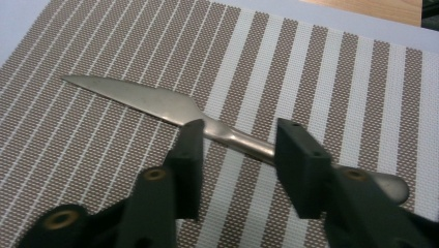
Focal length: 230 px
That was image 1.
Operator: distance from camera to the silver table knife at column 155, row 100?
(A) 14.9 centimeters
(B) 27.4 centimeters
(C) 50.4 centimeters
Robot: (A)
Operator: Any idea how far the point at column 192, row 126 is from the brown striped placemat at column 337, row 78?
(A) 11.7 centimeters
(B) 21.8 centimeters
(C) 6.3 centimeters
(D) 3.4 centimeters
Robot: (A)
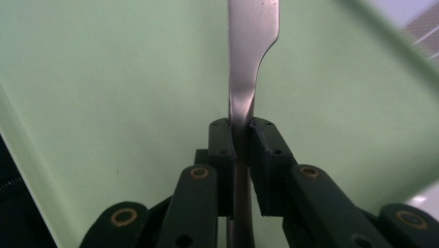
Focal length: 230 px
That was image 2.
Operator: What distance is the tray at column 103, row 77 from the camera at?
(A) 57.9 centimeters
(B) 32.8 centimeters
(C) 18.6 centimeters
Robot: (C)
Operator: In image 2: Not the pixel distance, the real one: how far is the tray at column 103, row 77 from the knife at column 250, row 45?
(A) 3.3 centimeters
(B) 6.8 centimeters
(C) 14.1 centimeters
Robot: (C)
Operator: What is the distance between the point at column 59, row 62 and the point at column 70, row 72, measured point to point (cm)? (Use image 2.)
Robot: 1.7 centimeters
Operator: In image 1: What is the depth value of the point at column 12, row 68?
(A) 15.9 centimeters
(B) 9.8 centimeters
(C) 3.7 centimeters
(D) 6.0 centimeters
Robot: (A)
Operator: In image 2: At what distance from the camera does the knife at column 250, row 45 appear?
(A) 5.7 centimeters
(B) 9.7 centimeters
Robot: (B)
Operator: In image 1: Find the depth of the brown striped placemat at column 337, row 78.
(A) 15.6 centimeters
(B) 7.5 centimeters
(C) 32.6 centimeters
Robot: (A)
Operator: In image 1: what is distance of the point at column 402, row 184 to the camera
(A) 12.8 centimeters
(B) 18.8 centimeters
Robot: (A)
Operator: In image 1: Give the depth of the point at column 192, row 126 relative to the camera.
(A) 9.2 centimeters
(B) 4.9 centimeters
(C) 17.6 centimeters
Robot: (A)
